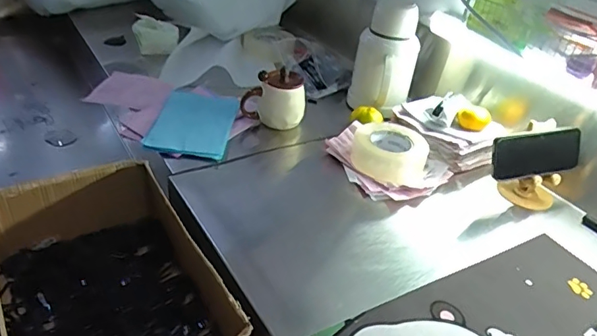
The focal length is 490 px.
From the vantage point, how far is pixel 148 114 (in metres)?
1.05

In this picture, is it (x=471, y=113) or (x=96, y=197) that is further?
(x=471, y=113)

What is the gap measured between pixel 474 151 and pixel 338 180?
0.28 m

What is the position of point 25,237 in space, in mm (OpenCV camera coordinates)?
(-450, 115, 813)

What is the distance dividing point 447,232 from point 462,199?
0.08m

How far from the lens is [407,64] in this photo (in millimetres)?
1053

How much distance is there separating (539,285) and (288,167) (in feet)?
1.70

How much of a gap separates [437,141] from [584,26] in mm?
302

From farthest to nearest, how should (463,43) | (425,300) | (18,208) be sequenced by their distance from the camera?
1. (463,43)
2. (18,208)
3. (425,300)

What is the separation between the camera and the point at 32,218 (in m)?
0.81

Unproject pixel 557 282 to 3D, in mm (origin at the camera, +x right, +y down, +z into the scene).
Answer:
(374, 166, 711)

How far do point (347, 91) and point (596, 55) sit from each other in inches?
20.79

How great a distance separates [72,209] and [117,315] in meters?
0.22

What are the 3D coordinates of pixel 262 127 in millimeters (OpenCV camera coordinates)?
(-74, -83, 1013)

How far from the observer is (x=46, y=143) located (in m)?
1.17

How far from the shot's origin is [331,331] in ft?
1.95

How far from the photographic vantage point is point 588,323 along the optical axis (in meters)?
0.66

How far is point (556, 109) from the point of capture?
910 millimetres

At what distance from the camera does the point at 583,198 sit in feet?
2.96

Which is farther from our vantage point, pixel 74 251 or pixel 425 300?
pixel 74 251

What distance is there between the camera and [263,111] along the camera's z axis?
1011 mm

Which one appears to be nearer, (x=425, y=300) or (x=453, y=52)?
(x=425, y=300)

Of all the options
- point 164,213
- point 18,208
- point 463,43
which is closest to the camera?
point 18,208
